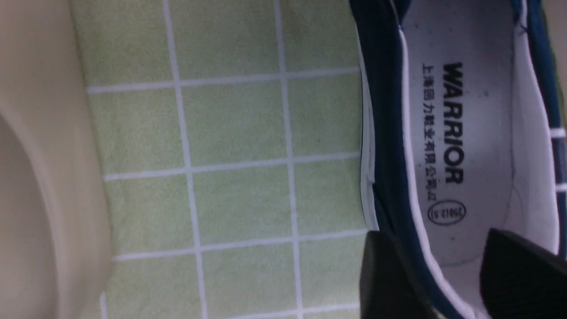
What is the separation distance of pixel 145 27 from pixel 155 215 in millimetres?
85

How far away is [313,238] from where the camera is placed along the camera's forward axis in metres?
0.199

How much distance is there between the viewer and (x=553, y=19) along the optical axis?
7.11 inches

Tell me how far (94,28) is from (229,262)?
0.402ft

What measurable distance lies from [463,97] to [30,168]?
19.1 centimetres

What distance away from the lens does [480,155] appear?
0.193 meters

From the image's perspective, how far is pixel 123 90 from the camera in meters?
0.179

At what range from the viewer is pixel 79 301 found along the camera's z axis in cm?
16.6

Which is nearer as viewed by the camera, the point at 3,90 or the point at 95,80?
the point at 3,90

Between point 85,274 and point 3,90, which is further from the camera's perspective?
point 85,274

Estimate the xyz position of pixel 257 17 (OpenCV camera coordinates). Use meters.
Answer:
(-0.013, -0.065, 0.179)

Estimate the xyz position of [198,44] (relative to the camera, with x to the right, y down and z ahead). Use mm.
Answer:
(-39, -53, 179)

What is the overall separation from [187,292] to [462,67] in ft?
0.555

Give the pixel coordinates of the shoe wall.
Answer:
(392,145)

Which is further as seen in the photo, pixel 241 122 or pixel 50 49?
pixel 241 122

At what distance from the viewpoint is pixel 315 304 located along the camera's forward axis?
206mm

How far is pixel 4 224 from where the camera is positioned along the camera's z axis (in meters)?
0.168

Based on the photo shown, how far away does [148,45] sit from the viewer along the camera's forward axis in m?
0.177
